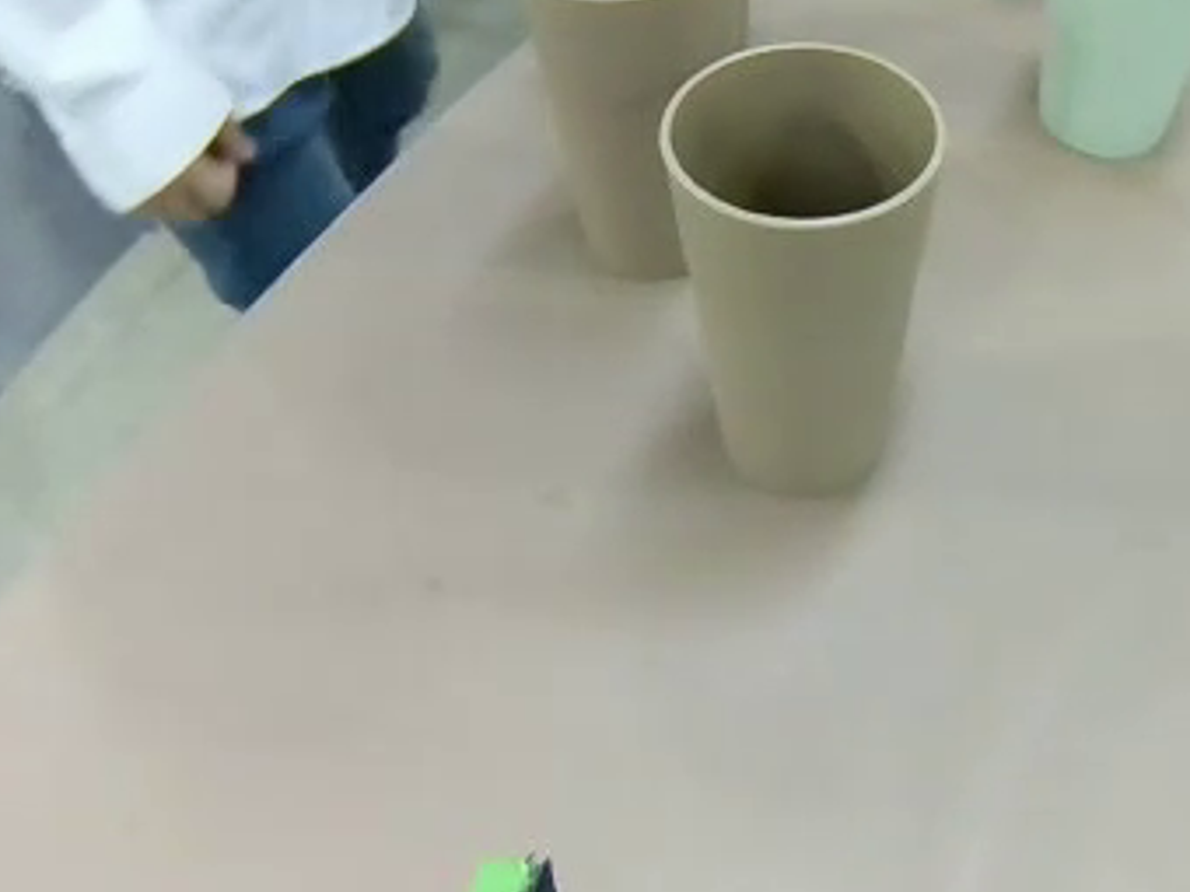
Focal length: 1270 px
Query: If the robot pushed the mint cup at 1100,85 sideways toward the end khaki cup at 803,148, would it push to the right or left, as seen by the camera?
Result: Left
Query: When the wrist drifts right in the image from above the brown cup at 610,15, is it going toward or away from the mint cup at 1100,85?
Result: Toward
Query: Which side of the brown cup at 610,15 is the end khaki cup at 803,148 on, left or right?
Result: Right
